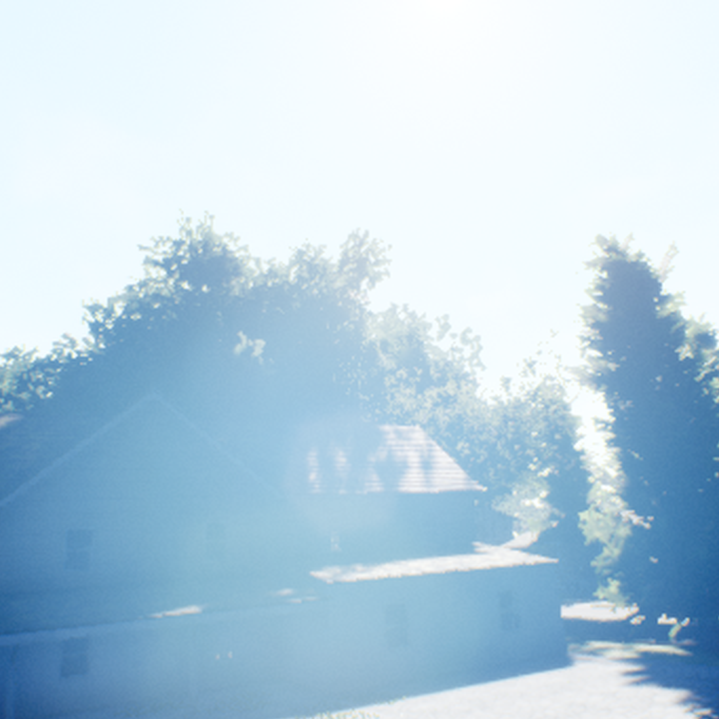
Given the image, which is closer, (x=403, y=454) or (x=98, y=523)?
(x=98, y=523)

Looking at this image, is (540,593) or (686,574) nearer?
(686,574)

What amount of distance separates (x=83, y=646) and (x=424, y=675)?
12.1m

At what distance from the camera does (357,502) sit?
29.8m

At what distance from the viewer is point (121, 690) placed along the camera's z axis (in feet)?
77.4

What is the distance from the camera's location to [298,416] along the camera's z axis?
3936 centimetres

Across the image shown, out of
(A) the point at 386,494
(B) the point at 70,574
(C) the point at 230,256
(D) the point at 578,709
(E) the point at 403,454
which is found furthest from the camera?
(C) the point at 230,256

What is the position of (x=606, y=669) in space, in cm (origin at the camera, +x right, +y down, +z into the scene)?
(805, 1020, 2182)

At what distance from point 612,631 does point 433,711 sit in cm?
1403

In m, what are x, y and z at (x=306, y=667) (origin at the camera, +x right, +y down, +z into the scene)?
(-1.88, 11.07, 23.92)

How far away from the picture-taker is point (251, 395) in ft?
123

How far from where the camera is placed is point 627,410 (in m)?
25.2

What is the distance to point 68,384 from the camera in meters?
39.5

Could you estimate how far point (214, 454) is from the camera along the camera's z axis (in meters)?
27.6

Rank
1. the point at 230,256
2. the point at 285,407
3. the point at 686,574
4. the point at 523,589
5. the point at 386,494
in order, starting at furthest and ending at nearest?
the point at 230,256, the point at 285,407, the point at 386,494, the point at 523,589, the point at 686,574

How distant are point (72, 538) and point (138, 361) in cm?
1855

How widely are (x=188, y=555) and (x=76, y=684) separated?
555 centimetres

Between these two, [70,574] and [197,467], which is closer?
[70,574]

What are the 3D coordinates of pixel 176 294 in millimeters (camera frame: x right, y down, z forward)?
(-12704, -4354, 46887)

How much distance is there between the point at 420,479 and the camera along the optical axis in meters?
32.2

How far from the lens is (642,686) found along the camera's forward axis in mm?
18868

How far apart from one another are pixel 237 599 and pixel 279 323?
26894 millimetres

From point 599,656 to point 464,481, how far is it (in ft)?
34.6
